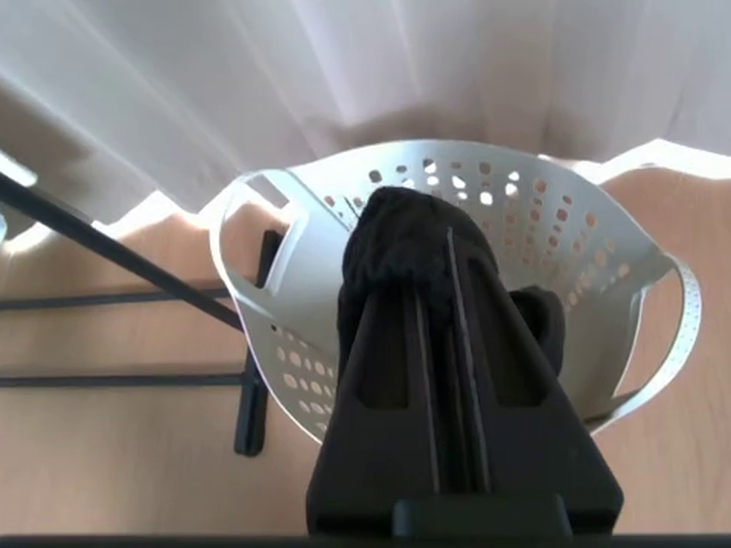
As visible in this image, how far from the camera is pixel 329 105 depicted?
2.371 ft

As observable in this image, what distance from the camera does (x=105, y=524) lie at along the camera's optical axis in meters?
0.850

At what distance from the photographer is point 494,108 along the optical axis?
2.317 ft

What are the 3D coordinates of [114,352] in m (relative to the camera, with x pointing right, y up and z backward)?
(-0.483, -0.152, -0.986)

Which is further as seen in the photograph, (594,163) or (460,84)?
(594,163)

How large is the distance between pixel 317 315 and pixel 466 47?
0.396 m

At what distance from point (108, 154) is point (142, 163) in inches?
2.01

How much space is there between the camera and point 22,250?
1162 millimetres

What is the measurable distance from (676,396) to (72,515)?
39.49 inches

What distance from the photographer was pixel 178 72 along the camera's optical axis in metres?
0.665

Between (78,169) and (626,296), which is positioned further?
(78,169)

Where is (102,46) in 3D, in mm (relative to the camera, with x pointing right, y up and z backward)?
(-331, 288, -644)

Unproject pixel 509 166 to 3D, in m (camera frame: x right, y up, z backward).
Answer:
(0.173, 0.128, -0.585)

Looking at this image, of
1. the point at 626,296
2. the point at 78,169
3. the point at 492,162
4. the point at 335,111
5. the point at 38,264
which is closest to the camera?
the point at 626,296

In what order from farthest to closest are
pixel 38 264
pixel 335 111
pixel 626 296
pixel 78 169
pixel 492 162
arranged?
pixel 38 264 → pixel 78 169 → pixel 335 111 → pixel 492 162 → pixel 626 296

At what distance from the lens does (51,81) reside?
2.279 ft

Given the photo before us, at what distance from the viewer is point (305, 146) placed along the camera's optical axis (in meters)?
0.872

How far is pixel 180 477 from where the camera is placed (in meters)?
0.847

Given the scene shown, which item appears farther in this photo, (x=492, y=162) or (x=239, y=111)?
(x=239, y=111)

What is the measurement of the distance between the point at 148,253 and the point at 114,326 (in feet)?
0.535

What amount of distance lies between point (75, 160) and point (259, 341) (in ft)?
1.843

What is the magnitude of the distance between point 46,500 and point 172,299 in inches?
15.97

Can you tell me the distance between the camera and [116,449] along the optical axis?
2.954ft
